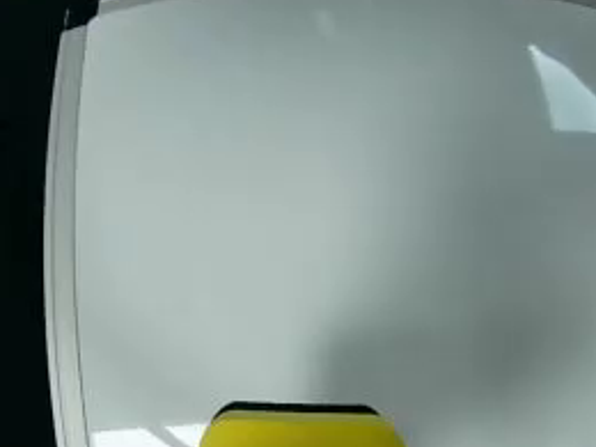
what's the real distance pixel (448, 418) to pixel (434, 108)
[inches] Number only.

6.0

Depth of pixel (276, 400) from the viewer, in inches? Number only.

7.9

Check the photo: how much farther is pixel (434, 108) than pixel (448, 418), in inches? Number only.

1.6

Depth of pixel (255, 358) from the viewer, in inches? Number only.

8.1

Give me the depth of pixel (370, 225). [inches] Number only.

8.8

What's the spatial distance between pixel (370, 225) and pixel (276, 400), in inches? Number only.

3.5

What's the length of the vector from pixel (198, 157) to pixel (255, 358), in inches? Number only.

4.0

